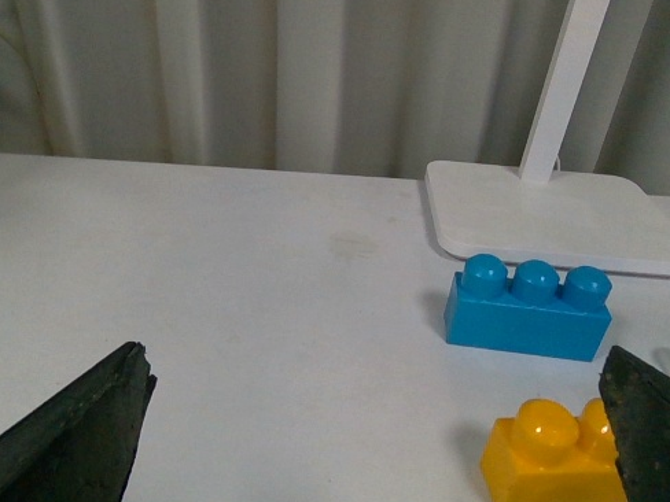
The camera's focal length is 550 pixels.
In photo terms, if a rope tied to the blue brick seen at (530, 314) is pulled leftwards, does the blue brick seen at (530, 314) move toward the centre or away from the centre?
Toward the centre
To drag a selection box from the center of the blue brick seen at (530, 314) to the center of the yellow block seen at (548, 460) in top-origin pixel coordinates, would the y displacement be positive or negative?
Positive
